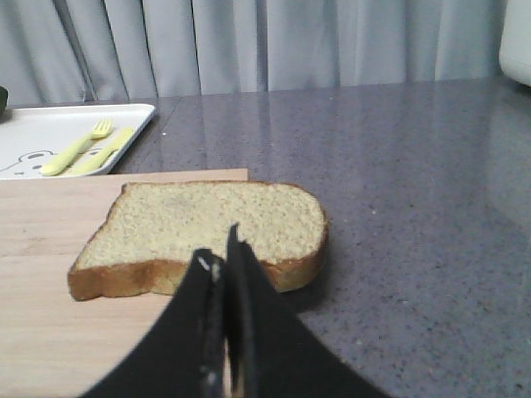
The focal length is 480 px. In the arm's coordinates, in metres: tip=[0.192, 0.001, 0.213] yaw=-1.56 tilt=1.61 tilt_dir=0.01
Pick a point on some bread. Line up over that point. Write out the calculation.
Bread: at (140, 251)
Spot straight below the gripper: below the image
Error right in the image ≈ -0.054 m
Error up in the image ≈ 0.139 m
Image right, in the arm's axes = (cos(yaw), sin(yaw)) = (cos(-1.56), sin(-1.56)) = (0.011, -1.000)
Image up, in the arm's axes = (-sin(yaw), cos(yaw)) = (1.000, 0.011)
Move = error right × image right + error up × image up = -0.054 × (0.011, -1.000) + 0.139 × (1.000, 0.011) = (0.138, 0.056) m
New position = tip + move = (0.192, 0.001) + (0.138, 0.056) = (0.330, 0.057) m
Distance to move = √(0.138² + 0.056²) = 0.149 m
Already lined up (within 0.02 m)? 0.149 ≥ 0.02, so no
